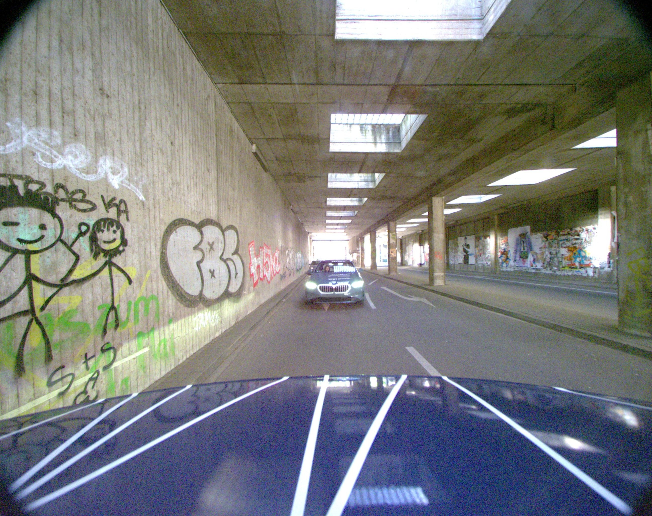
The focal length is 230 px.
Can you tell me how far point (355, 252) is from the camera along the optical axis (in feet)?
124

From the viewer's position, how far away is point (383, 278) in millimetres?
17097

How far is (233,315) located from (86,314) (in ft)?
10.9

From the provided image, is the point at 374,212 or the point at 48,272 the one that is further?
the point at 374,212

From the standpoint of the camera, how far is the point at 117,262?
2368mm

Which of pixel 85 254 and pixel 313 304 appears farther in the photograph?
pixel 313 304

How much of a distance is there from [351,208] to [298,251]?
19.2 feet

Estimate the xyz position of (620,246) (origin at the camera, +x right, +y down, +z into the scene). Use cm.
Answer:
(490, -24, 383)

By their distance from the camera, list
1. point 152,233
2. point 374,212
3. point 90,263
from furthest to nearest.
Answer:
1. point 374,212
2. point 152,233
3. point 90,263

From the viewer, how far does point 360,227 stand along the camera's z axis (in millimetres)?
24787

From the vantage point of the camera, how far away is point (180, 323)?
11.0 feet

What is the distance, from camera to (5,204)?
1.53m

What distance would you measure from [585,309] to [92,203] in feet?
34.8

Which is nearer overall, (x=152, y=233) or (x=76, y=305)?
(x=76, y=305)

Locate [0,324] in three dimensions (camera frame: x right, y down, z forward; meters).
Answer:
(-2.15, 0.42, 1.50)

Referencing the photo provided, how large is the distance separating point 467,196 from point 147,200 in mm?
14289

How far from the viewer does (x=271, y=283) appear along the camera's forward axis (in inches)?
354

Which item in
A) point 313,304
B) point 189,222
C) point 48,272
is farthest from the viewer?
point 313,304

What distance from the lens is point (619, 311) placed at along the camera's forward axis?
153 inches

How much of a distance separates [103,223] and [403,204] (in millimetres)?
14046

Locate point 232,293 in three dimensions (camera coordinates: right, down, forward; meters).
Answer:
(-2.15, 0.75, 5.21)

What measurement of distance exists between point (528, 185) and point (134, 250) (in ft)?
49.6

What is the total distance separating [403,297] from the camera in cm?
930
